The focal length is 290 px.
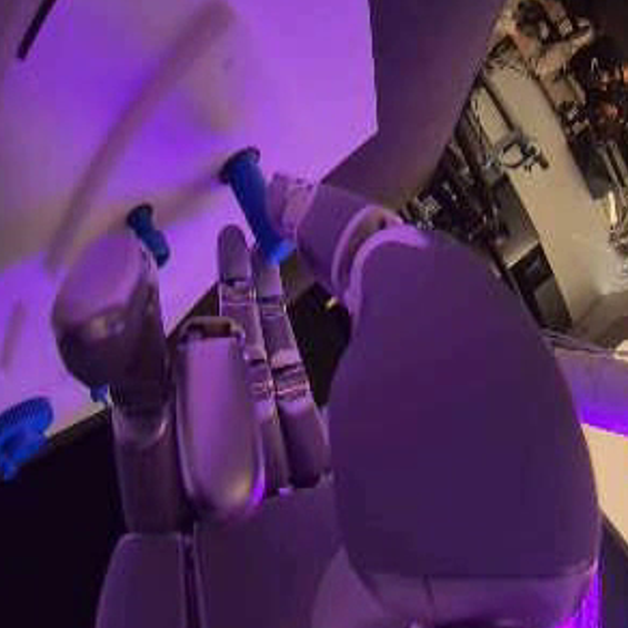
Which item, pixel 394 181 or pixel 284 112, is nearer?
pixel 284 112

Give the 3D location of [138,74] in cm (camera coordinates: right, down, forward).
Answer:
(-5.3, -5.6, 6.6)

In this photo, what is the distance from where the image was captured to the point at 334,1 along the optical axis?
8.7 centimetres

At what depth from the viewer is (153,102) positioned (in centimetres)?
7.6

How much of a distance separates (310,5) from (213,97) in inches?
1.77

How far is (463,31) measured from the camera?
147mm

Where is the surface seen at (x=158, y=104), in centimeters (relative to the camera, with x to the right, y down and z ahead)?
(-5.1, -5.4, 7.8)

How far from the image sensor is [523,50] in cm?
155.0

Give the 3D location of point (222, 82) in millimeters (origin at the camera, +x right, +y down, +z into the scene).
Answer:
(-34, -66, 90)

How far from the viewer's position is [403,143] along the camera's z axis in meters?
0.275

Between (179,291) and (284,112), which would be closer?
(284,112)

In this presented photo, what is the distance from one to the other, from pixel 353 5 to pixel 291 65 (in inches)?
1.33

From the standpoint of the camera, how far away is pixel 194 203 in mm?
133

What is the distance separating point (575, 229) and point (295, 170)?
3.113 meters

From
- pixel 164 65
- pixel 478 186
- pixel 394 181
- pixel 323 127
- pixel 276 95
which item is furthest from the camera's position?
pixel 478 186

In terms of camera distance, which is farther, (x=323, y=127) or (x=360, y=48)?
(x=323, y=127)

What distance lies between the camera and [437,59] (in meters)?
0.166

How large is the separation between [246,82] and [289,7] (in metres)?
0.028

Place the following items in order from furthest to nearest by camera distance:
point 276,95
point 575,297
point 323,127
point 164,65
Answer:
1. point 575,297
2. point 323,127
3. point 276,95
4. point 164,65

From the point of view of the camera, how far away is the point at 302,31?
0.092 meters

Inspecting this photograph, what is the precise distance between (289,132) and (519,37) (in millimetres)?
2687

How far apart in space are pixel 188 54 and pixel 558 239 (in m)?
3.126

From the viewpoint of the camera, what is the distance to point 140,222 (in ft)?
0.348
